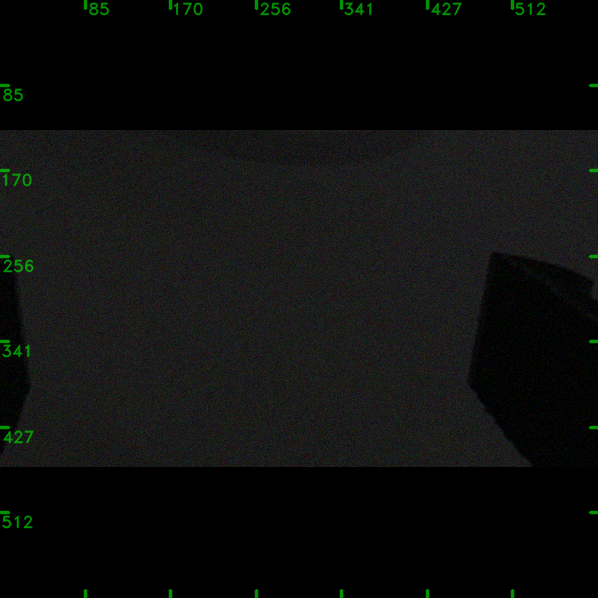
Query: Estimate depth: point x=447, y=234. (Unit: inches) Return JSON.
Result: {"estimate_in": 9.6}
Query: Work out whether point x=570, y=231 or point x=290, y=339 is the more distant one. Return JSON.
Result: {"estimate": "point x=570, y=231"}
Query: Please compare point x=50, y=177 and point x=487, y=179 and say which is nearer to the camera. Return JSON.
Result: {"estimate": "point x=50, y=177"}
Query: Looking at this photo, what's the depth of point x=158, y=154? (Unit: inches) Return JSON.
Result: {"estimate_in": 9.7}
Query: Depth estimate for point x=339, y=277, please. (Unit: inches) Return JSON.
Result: {"estimate_in": 8.5}
